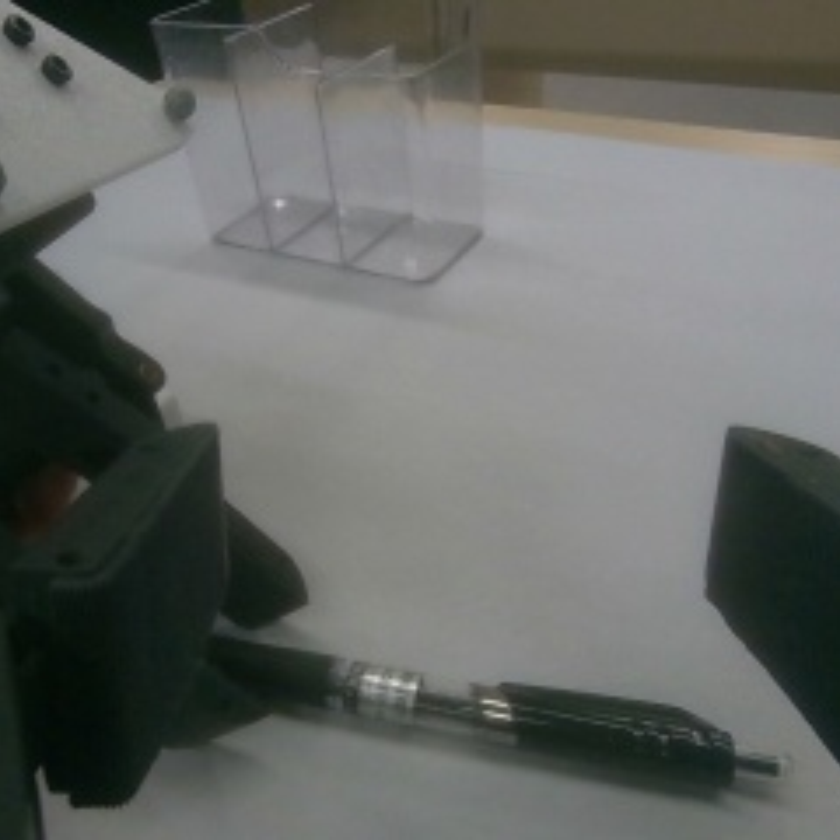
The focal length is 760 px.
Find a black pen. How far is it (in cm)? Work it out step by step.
Pixel: (586, 726)
Edges: (493, 741), (504, 682)
Span in the image = √((504 - 493)² + (741 - 682)²) = 60 px
True span ≈ 1.3 cm
Depth = focal length · true span / span in the image = 760 · 1.3 / 60 = 16.5 cm
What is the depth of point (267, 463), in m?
0.247
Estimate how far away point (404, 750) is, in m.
0.168
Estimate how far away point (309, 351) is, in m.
0.295
